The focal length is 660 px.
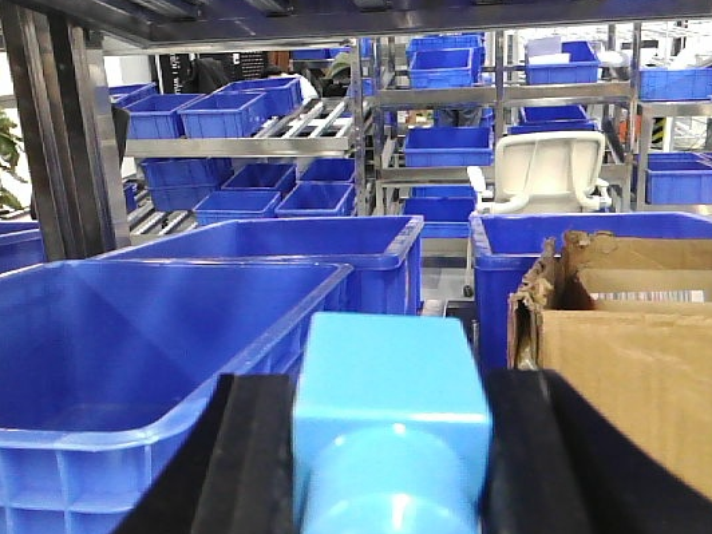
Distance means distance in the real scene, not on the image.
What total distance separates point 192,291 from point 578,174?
2152 millimetres

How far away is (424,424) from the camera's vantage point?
3.84 inches

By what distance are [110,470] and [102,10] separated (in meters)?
0.80

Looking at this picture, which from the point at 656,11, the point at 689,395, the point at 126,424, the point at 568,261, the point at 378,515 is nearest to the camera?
the point at 378,515

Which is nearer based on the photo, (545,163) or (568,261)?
(568,261)

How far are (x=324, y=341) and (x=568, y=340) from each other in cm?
25.9

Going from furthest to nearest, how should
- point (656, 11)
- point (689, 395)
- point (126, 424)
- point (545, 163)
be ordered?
point (545, 163), point (656, 11), point (126, 424), point (689, 395)

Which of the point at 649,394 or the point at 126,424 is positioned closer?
the point at 649,394

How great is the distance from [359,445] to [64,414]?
673mm

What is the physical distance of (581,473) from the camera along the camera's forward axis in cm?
9.0

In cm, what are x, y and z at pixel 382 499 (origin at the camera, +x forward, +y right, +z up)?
(8.7, 0.3, -3.0)

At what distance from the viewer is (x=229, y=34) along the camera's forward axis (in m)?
1.02

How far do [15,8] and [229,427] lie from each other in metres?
0.93

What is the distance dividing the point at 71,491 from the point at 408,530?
9.09 inches

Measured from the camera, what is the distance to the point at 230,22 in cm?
101.3

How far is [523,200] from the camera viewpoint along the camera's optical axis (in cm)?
255.8

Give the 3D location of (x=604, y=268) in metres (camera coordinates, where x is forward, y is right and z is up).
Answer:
(0.595, 0.227, -0.001)

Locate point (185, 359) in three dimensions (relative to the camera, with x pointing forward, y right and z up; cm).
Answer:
(70.5, -17.9, -9.7)

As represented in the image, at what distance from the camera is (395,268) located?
0.70 metres

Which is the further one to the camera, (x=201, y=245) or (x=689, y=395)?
(x=201, y=245)

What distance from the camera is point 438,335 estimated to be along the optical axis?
11.8 cm

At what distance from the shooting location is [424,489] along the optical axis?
0.09 m

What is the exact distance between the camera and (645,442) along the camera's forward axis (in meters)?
0.34
